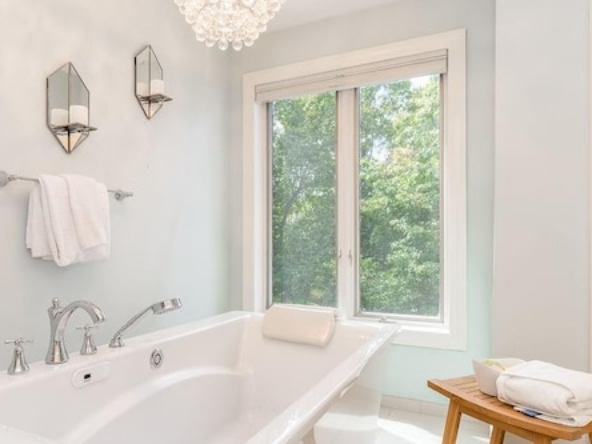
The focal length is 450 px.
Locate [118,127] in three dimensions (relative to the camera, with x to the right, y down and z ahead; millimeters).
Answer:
(-915, -485, 2207)

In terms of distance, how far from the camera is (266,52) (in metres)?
3.18

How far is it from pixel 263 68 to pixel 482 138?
1516 mm

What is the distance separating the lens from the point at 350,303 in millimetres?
3006

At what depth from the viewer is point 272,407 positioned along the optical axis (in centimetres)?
221

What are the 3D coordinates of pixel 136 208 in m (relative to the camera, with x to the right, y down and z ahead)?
(-0.86, -0.07, 2.32)

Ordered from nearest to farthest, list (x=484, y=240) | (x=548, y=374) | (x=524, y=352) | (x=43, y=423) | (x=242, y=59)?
(x=43, y=423)
(x=548, y=374)
(x=524, y=352)
(x=484, y=240)
(x=242, y=59)

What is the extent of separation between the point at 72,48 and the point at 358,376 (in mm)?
1849

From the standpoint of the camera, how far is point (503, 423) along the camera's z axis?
1.60 m

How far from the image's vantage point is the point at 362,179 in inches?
120

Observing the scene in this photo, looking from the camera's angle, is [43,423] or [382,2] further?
[382,2]

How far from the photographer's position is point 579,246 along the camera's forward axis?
192 cm

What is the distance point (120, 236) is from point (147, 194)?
304 millimetres

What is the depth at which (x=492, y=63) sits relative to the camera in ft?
8.63

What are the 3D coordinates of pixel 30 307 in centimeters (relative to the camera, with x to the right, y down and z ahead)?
(-110, 35, 173)

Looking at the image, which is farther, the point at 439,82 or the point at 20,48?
the point at 439,82

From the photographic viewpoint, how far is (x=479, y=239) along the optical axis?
2.64 metres

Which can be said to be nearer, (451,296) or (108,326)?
(108,326)

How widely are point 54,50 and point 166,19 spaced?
894 millimetres

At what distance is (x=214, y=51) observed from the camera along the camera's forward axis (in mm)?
3099

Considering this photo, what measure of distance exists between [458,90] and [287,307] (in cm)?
158

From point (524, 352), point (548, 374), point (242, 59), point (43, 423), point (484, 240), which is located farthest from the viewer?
point (242, 59)

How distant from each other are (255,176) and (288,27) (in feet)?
3.43
